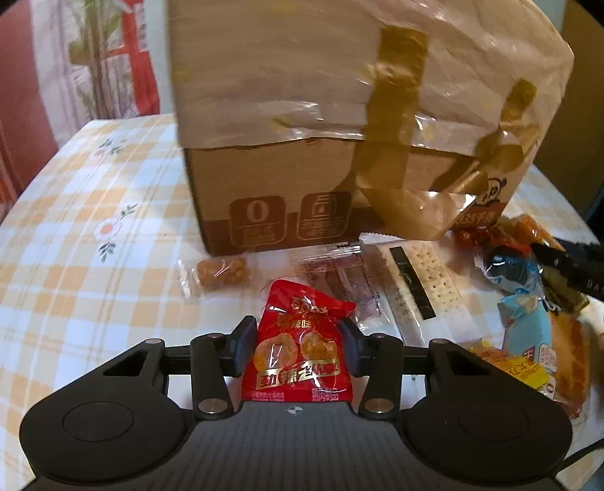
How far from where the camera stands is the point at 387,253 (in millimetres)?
190

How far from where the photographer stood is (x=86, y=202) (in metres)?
0.233

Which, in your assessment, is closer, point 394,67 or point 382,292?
point 394,67

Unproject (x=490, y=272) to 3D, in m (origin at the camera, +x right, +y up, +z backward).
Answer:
(0.158, -0.013, -0.190)

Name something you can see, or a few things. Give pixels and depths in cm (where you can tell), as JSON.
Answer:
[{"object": "red snack packet", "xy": [298, 359]}, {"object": "cardboard box", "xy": [287, 189], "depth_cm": 16.4}, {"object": "clear-wrapped brown nugget", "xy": [221, 272]}, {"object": "flat transparent sachet", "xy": [340, 280]}, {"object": "long cracker pack", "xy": [423, 280], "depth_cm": 17.7}, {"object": "checked desk", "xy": [94, 227], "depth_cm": 21.2}]

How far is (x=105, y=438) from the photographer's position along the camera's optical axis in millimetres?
41

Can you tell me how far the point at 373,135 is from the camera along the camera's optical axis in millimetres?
142

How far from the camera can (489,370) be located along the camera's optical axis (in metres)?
0.067

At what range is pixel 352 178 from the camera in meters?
0.167

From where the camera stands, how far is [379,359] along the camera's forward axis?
0.084 meters

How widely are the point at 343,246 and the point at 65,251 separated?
243 millimetres

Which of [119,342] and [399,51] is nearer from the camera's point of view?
[399,51]

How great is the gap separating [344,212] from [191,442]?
0.551 ft

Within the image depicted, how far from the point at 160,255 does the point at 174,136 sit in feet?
0.682

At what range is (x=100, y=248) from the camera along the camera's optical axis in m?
0.197

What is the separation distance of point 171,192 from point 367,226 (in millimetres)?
181

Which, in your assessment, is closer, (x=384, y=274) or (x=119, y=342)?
(x=119, y=342)

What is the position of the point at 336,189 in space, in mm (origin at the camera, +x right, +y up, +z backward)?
(25, 41, -172)
